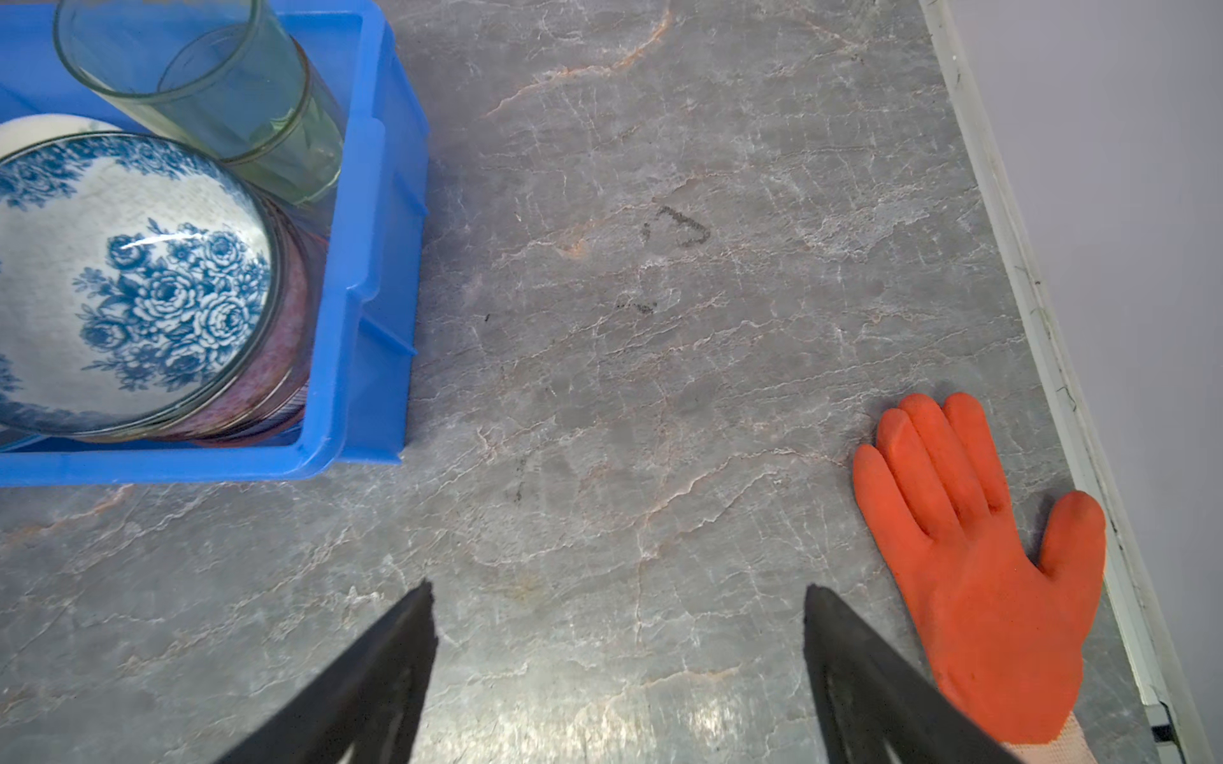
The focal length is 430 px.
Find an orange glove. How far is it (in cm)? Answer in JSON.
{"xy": [1004, 614], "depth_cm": 23.5}
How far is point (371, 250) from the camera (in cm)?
20.1
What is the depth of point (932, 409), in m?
0.26
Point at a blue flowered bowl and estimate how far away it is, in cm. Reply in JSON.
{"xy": [137, 240], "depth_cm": 20.3}
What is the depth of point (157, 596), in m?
0.26
